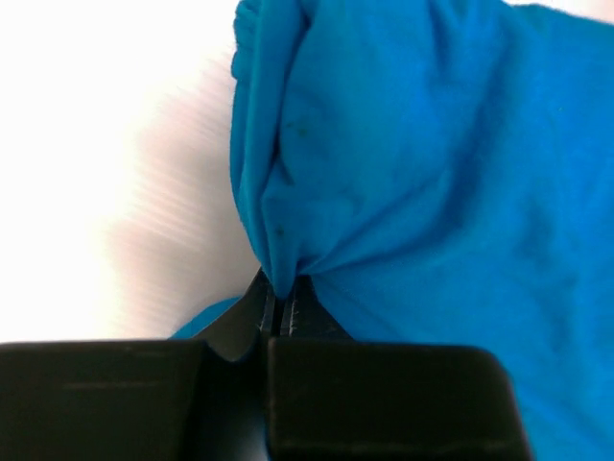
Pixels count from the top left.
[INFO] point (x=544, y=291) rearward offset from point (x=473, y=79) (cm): 2.4
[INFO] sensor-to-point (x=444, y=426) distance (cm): 3.0
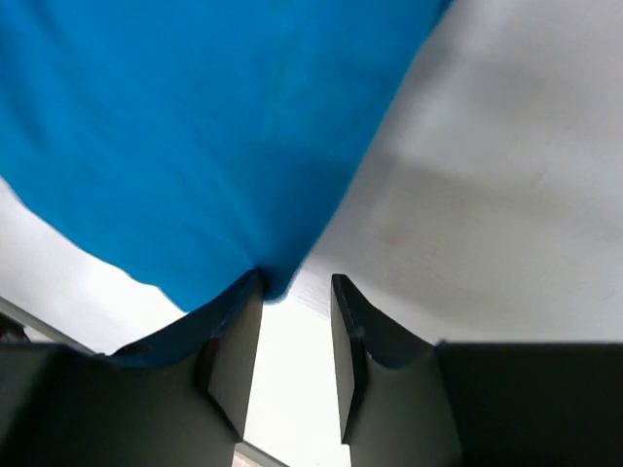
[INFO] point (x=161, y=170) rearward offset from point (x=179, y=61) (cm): 3.2
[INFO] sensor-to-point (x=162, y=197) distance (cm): 18.5
